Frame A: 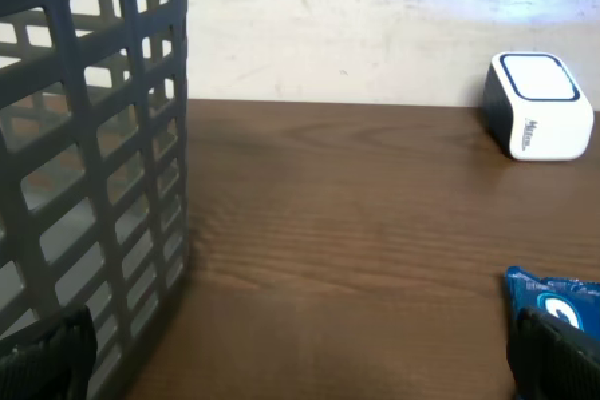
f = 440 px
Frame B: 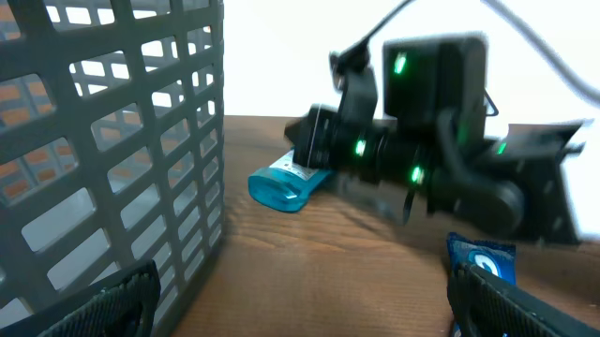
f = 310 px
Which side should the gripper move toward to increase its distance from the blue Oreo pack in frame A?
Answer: Left.
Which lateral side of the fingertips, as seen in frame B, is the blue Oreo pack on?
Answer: Right.
